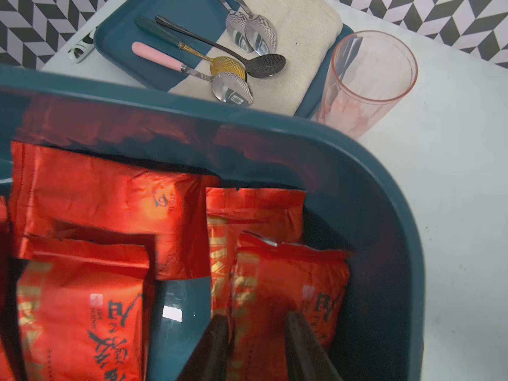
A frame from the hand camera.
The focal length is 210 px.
The TCP, moving up or down in the tool frame to center on the shiny red foil tea bags @ [107, 203], needs to go 4 centimeters up.
Only counting the approach direction, the shiny red foil tea bags @ [107, 203] is forward of the fingertip plane by 3 centimeters.
The arm's lateral step to align the jaws with the shiny red foil tea bags @ [107, 203] is 7 centimeters to the left.
